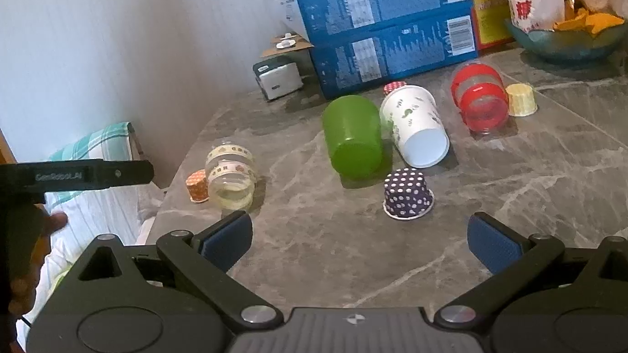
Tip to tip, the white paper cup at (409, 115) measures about 10.0 cm.
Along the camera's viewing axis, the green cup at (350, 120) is 38.1 cm out.
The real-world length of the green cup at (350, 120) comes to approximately 10.1 cm.
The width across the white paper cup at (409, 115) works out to 5.5 cm.
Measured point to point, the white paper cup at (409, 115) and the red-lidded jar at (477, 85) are 9.5 cm apart.
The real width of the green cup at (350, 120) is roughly 6.3 cm.
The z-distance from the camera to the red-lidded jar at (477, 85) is 38.2 cm.
